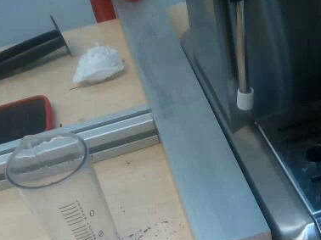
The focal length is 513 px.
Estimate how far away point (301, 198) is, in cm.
36.2
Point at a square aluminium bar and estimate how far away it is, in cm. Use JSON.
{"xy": [202, 173], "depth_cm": 40.0}
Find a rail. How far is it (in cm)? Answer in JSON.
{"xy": [123, 134], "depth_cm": 48.4}
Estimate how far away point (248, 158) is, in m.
0.402
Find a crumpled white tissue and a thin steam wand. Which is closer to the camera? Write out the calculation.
Crumpled white tissue: pixel (98, 63), depth ≈ 57.1 cm
Thin steam wand: pixel (242, 54), depth ≈ 37.6 cm
Compare the depths: 37.6 < 57.1
Answer: thin steam wand
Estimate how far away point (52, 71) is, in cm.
61.5
